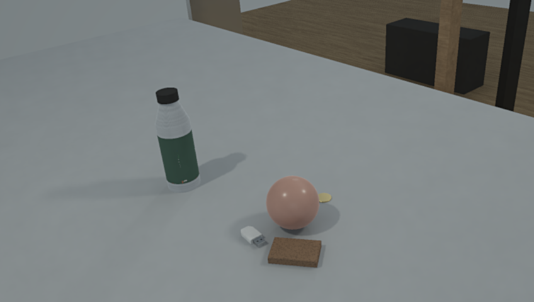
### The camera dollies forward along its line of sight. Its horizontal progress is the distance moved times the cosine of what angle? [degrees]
Around 28 degrees

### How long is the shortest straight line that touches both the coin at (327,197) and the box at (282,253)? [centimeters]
Around 9.1 centimeters

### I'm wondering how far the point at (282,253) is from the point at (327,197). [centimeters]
Around 13.8 centimeters

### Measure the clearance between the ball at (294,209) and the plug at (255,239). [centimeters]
Around 2.1 centimeters

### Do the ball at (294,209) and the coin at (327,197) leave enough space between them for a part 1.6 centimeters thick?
Yes

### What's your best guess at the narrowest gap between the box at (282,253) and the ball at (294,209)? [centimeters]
Around 1.3 centimeters

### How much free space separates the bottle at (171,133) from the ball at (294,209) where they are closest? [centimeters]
Around 14.1 centimeters

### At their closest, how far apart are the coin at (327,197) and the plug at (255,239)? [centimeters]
Around 10.2 centimeters

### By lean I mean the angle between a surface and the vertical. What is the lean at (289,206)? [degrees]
Around 26 degrees

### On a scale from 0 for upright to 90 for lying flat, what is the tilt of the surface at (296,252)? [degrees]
Around 90 degrees

